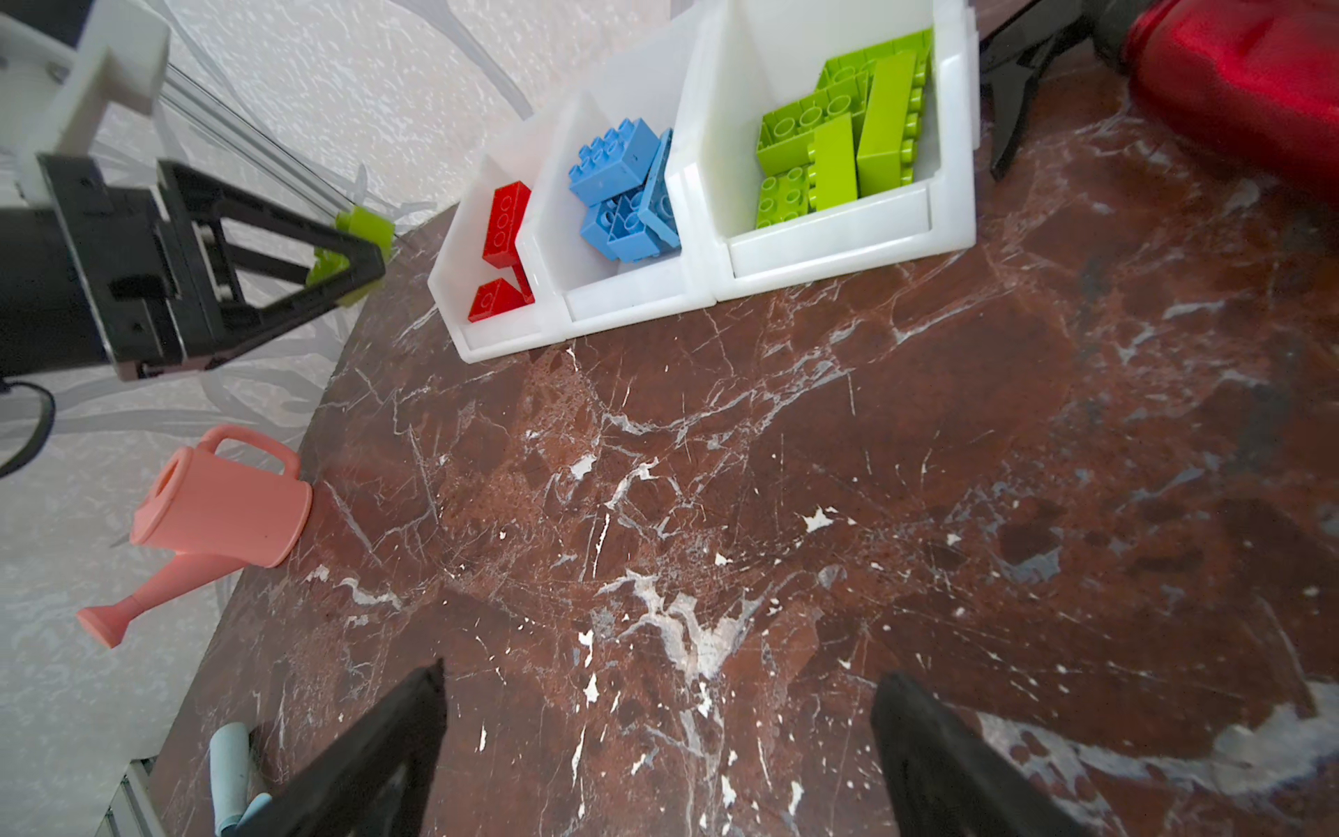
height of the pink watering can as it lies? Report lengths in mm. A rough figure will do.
I'd say 119 mm.
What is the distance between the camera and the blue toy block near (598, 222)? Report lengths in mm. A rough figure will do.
That's 326 mm.
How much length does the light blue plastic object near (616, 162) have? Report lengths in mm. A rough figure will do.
66 mm end to end.
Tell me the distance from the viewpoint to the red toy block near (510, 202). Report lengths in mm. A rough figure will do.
About 411 mm from the camera.
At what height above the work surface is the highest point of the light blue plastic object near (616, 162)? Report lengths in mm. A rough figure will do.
It reaches 81 mm.
